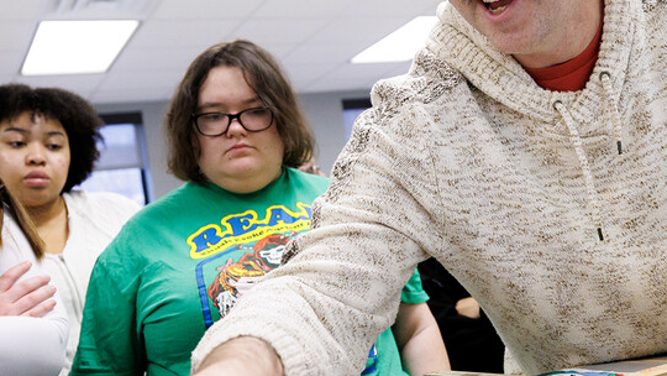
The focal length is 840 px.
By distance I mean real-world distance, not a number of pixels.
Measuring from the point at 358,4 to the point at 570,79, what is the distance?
4.71 metres

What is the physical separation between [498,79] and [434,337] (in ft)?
2.52

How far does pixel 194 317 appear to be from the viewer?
1.63m

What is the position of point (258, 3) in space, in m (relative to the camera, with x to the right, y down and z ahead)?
(-0.49, -1.21, 5.50)

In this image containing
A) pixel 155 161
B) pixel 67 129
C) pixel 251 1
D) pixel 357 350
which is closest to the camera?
pixel 357 350

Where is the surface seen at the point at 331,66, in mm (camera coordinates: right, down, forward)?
(-16, -1103, 7640)

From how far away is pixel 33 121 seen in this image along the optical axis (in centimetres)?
249

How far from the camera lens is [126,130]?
828 centimetres

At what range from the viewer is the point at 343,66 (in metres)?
7.71

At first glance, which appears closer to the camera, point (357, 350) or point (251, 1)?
point (357, 350)

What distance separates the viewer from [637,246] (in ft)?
3.92

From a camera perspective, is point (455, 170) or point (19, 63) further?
point (19, 63)

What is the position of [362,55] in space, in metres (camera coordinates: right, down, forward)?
(0.25, -1.16, 7.35)

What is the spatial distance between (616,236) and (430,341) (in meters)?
0.70

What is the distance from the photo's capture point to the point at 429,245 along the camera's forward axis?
1204 millimetres

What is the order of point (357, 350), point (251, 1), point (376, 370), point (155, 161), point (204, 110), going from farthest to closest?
point (155, 161), point (251, 1), point (204, 110), point (376, 370), point (357, 350)

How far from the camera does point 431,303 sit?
103 inches

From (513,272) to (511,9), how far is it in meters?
0.38

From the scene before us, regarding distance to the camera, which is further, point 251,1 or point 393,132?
point 251,1

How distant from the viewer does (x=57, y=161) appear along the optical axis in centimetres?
247

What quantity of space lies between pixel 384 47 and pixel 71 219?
5045mm

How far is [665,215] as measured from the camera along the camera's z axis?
120 centimetres

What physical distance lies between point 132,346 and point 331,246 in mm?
814
